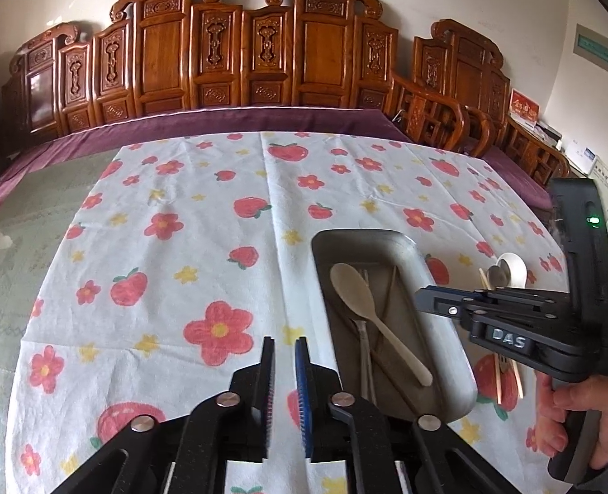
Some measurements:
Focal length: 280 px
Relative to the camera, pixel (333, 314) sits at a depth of 11.1 in.
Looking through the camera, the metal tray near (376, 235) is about 12.0 in away.
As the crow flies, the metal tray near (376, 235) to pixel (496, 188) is 20.9 in.
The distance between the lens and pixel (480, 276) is 13.9 in.
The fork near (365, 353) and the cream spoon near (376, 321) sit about 1.5 in from each other.
